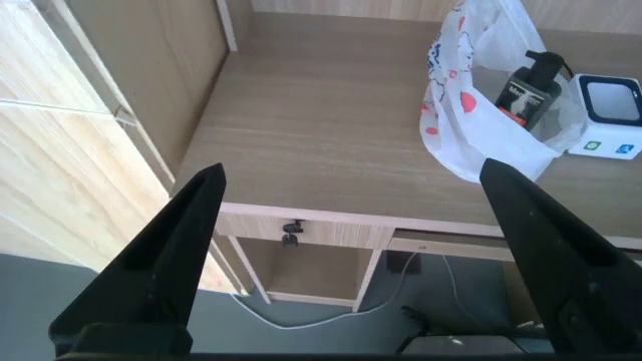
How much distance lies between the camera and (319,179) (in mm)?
452

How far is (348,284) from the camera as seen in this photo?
0.956 m

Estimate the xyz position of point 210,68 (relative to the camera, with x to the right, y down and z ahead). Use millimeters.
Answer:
(-181, -199, 559)

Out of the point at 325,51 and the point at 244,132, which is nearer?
the point at 244,132

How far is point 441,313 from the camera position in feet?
3.316

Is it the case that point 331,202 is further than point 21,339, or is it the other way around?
point 21,339

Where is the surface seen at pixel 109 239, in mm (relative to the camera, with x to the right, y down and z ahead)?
(-453, 111, 730)

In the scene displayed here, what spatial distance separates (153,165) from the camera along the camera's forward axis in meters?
0.459

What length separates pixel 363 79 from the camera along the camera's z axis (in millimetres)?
571

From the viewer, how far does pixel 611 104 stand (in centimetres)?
46.1

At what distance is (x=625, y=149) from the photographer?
0.464 metres

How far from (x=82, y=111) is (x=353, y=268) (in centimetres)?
77.8

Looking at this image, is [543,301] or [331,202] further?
[331,202]

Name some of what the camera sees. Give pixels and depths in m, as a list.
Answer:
- bag (480,100): 0.397 m

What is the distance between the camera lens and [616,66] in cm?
60.3

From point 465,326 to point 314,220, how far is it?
76.8 centimetres

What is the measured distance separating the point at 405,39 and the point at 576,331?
651 mm

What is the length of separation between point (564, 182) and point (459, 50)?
0.759ft
